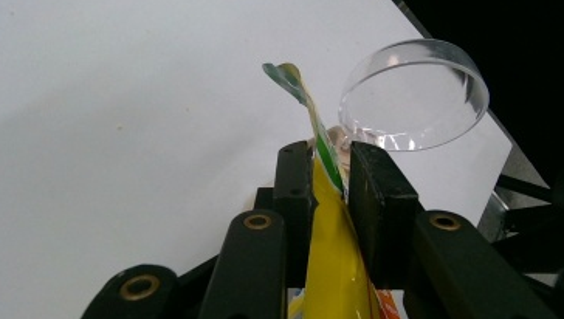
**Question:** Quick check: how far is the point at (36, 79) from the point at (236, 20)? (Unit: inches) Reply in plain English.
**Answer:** About 6.8 in apart.

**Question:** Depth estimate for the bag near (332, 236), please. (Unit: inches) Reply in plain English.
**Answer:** The bag near (332, 236) sits about 3.6 in away.

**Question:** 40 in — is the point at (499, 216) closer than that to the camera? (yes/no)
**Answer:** No

